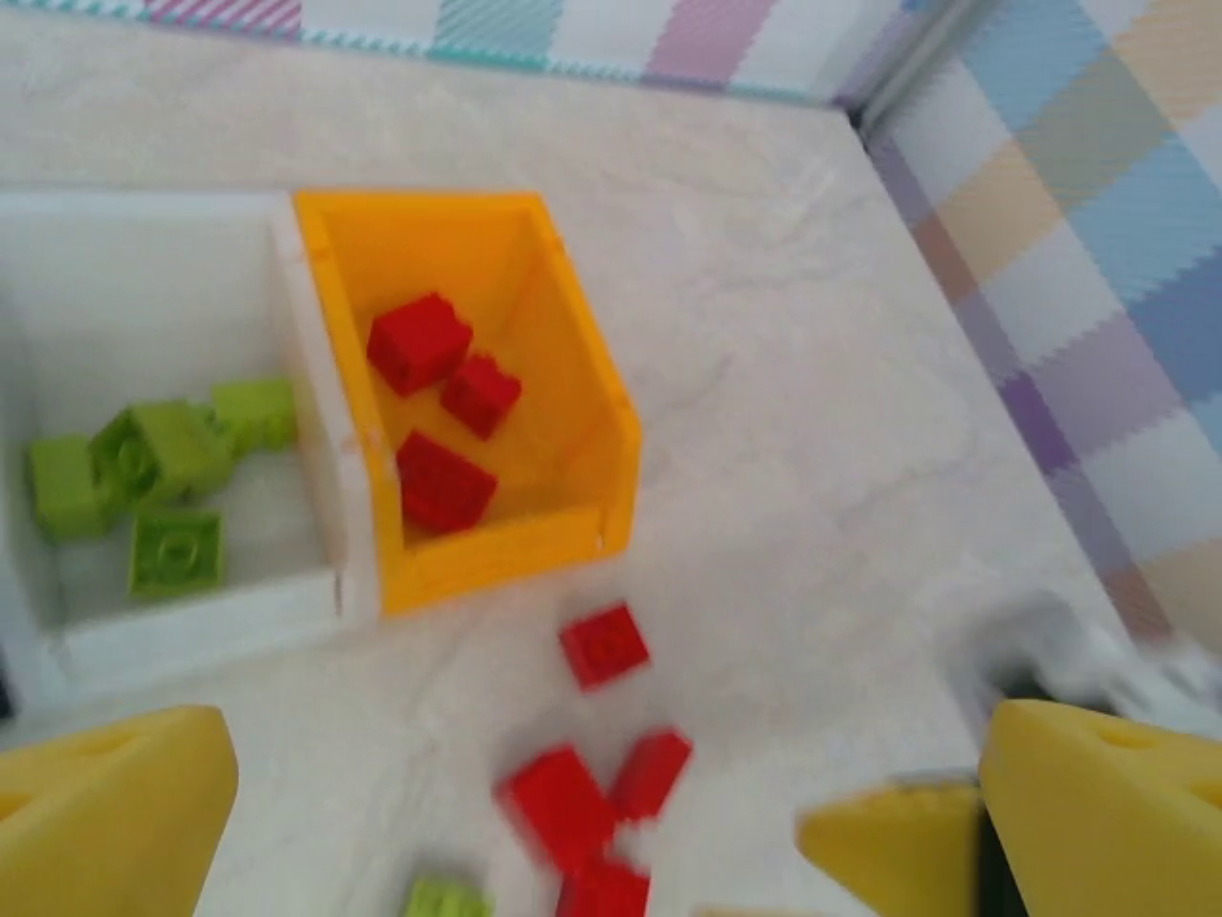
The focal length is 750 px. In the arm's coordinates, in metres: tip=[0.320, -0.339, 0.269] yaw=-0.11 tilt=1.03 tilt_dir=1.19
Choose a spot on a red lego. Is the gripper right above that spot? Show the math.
Red lego: at (417, 342)
Spot straight below the gripper: (350, 842)
Offset right in the image: about -0.005 m (as if seen from straight overhead; perspective puts the point's pixel right of the landing spot)
Offset up in the image: about 0.214 m
Image right, in the arm's axes = (cos(yaw), sin(yaw)) = (cos(-0.11), sin(-0.11)) = (0.994, -0.110)
Image up, in the arm's axes = (-sin(yaw), cos(yaw)) = (0.110, 0.994)
Move = offset right * image right + offset up * image up = -0.005 * (0.994, -0.110) + 0.214 * (0.110, 0.994) = (0.019, 0.213) m
Target = tip + move = (0.320, -0.339) + (0.019, 0.213) = (0.339, -0.126) m
Distance to move = sqrt(0.019^2 + 0.213^2) = 0.214 m
Lined up (within 0.02 m)? 0.214 >= 0.02, so no
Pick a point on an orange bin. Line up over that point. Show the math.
Orange bin: at (562, 457)
Spot straight below the gripper: (350, 842)
Offset right in the image: about 0.076 m
Offset up in the image: about 0.176 m
Image right, in the arm's axes = (cos(yaw), sin(yaw)) = (cos(-0.11), sin(-0.11)) = (0.994, -0.110)
Image up, in the arm's axes = (-sin(yaw), cos(yaw)) = (0.110, 0.994)
Move = offset right * image right + offset up * image up = 0.076 * (0.994, -0.110) + 0.176 * (0.110, 0.994) = (0.095, 0.167) m
Target = tip + move = (0.320, -0.339) + (0.095, 0.167) = (0.415, -0.172) m
Distance to move = sqrt(0.095^2 + 0.167^2) = 0.192 m
Lined up to begin with (within 0.02 m)? 0.192 >= 0.02, so no
